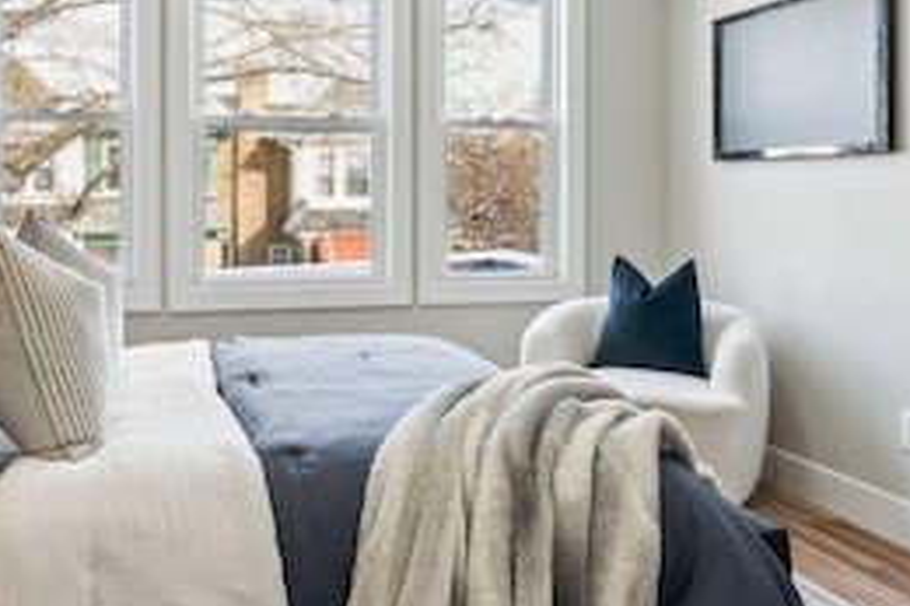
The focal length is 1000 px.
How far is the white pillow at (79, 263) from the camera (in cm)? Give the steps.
Opposite edges: (24, 211), (125, 335)
Physical span: about 40.9 cm
Span in pixels = sqrt((125 - 24)^2 + (335 - 211)^2) = 160 px
Distance from the camera = focal length * physical span / span in pixels = 1000 * 40.9 / 160 = 255.6 cm
